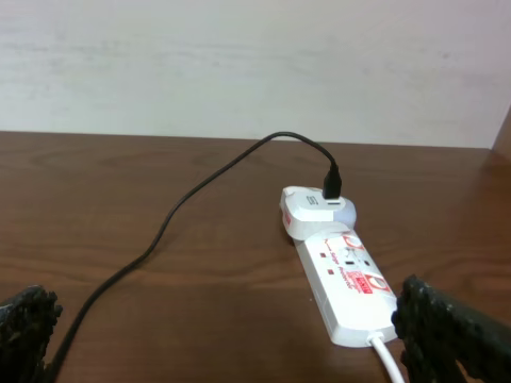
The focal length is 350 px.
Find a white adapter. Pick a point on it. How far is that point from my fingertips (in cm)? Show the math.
Where the fingertips would meet: pixel (215, 316), depth ≈ 9.5 cm
White adapter: pixel (355, 297), depth ≈ 28.6 cm
Forward = object depth - fingertip depth = 28.6 - 9.5 = 19.1 cm
Right of the fingertips ≈ 11.6 cm
Down from the fingertips ≈ 5.4 cm
Total distance = sqrt(forward^2 + right^2 + down^2) = sqrt(19.1^2 + 11.6^2 + 5.4^2) = 23.0 cm
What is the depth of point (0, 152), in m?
0.551
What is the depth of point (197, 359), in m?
0.262
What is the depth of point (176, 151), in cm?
57.8
